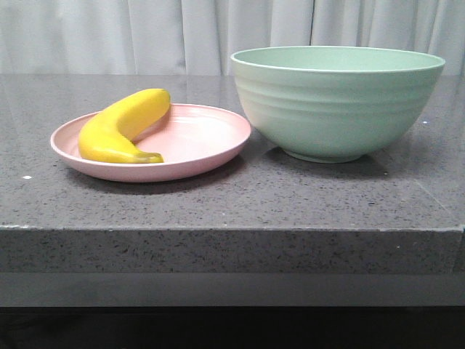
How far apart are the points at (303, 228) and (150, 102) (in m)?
0.239
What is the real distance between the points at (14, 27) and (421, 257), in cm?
91.0
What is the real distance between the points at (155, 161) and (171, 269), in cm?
8.5
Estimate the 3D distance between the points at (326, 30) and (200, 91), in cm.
31.7
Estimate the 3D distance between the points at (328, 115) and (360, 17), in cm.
65.3
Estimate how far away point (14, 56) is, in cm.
82.7
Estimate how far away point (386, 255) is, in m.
0.258
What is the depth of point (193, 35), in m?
0.796
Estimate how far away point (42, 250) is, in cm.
25.8
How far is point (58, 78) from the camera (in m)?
0.844
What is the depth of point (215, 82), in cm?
84.1
